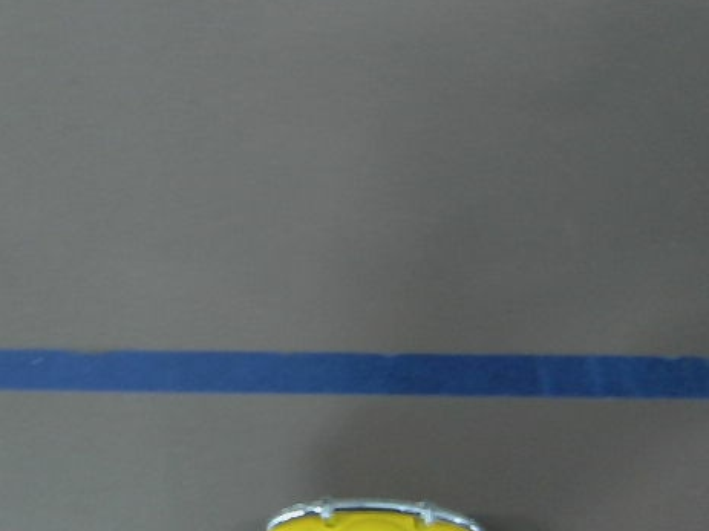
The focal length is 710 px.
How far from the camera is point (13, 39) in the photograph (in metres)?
0.159

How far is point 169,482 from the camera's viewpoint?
0.173 metres

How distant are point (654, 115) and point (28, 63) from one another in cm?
14.5

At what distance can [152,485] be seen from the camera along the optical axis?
17.3 cm

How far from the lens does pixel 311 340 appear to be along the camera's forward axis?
0.557ft

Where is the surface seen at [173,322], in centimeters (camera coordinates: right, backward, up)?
(-4.3, -16.8, -1.4)

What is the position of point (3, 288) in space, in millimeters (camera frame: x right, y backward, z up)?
(-84, -166, -6)

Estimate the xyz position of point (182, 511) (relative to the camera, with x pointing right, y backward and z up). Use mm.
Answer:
(-42, -174, -60)

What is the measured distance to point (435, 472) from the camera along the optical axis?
17.5cm

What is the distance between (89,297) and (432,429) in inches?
3.46

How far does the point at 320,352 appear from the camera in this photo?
17.0 centimetres

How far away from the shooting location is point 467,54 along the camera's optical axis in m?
0.162

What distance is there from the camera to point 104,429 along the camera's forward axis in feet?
0.561

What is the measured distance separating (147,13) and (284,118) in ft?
0.129

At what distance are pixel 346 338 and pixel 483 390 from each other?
1.37 inches

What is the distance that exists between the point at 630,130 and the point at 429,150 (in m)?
0.046

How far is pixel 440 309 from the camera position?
0.557 feet
